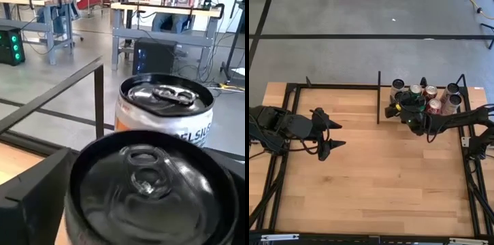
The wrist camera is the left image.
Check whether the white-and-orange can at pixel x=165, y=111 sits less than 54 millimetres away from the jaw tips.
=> Yes
